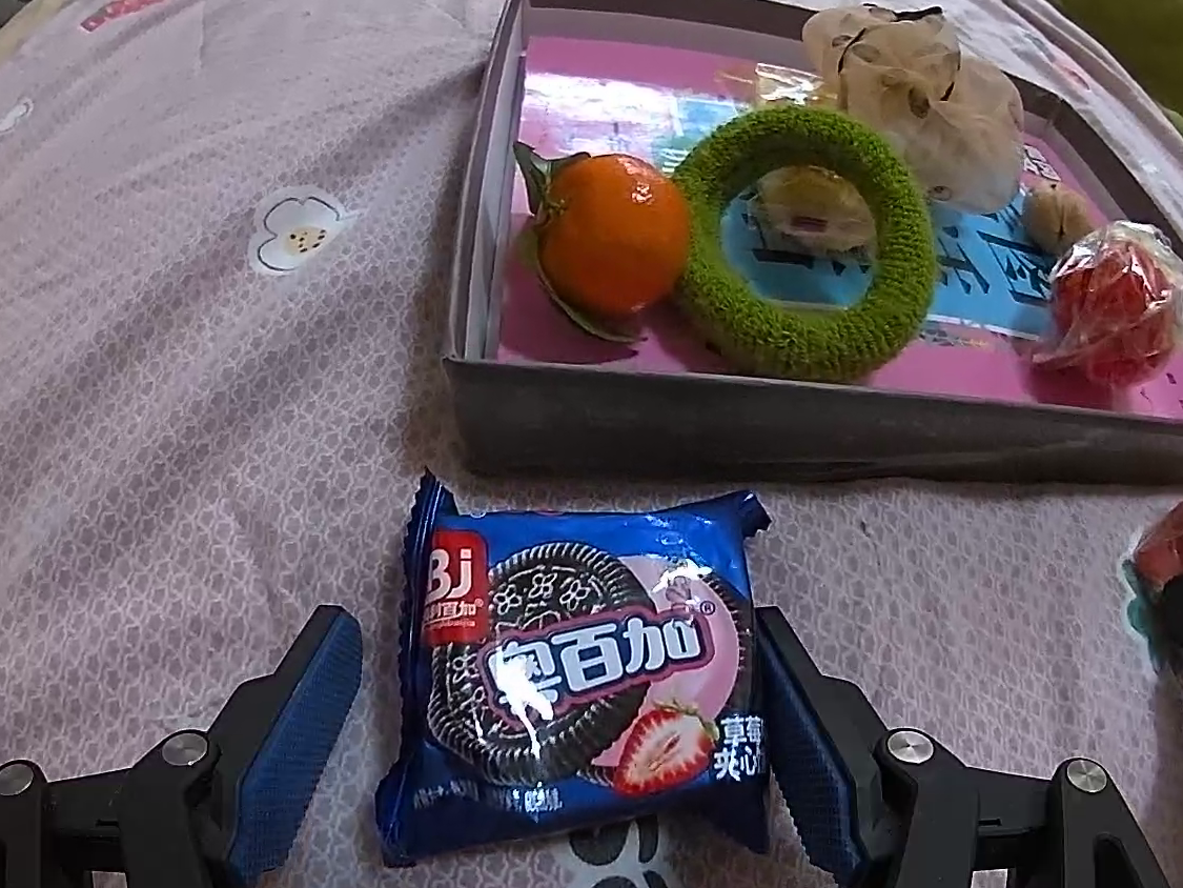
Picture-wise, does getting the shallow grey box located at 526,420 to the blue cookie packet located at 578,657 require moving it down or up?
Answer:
down
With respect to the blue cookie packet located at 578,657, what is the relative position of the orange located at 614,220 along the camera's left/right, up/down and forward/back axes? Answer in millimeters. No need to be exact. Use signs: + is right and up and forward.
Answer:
9, 81, 37
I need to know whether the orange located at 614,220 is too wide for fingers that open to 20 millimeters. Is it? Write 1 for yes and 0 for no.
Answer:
1
